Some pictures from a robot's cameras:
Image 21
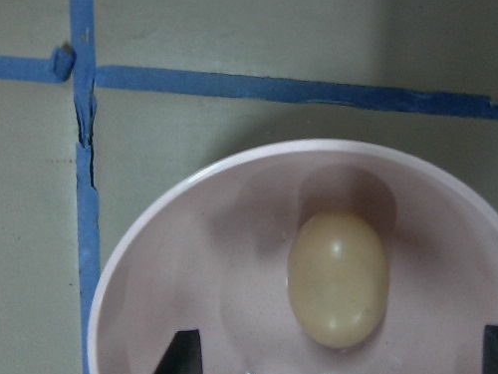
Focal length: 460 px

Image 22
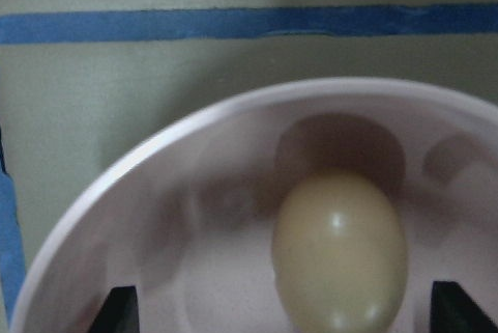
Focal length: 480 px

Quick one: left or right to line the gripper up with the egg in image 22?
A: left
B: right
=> B
